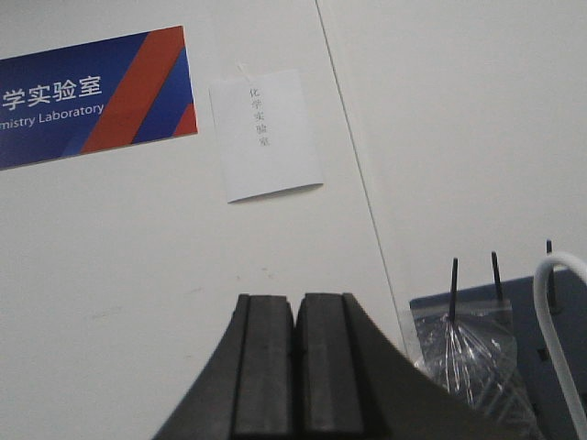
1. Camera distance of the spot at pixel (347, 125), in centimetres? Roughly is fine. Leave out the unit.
105
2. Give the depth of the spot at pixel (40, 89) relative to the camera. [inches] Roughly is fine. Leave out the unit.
44
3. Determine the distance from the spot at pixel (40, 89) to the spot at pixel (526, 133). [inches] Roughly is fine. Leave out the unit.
45
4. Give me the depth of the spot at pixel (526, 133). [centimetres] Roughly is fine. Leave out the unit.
102
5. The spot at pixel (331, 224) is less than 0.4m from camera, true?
No.
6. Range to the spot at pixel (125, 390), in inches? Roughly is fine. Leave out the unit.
35
